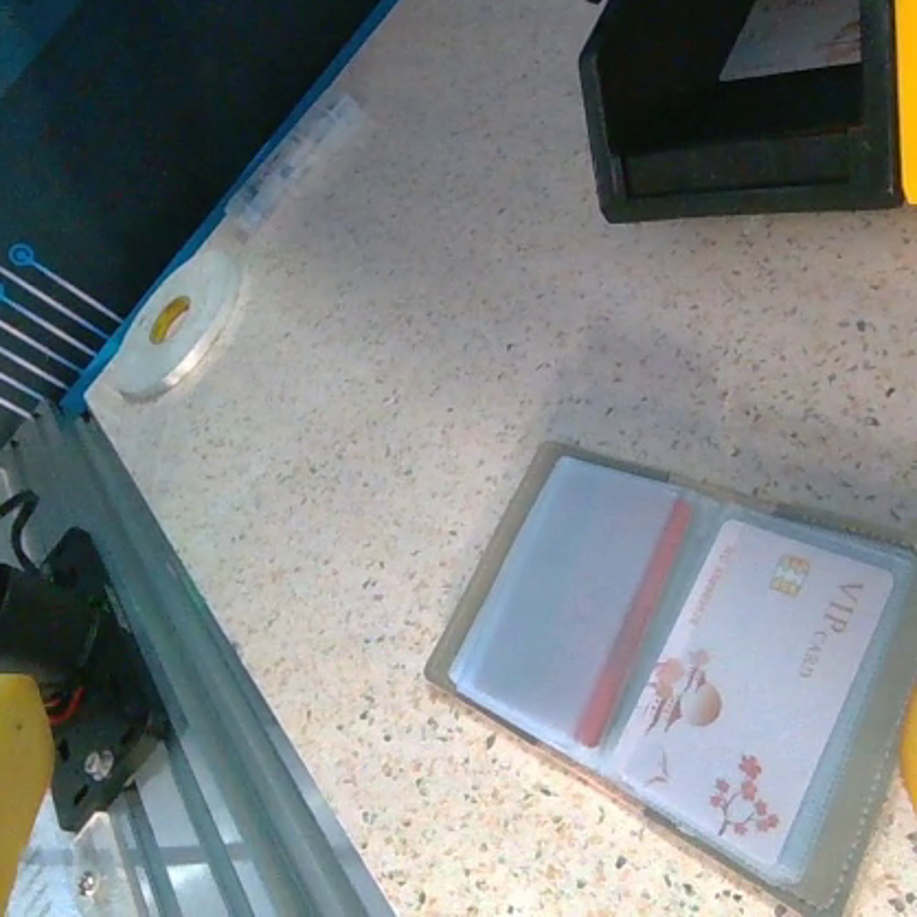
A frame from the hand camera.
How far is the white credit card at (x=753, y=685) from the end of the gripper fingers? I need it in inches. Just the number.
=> 7.1
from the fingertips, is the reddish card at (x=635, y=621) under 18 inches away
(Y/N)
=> Y.
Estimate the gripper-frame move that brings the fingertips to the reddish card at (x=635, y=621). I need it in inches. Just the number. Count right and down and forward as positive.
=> 2.1, 4.5, 5.8
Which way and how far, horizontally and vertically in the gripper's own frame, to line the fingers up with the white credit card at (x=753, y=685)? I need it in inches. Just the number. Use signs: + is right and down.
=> 3.2, 4.3
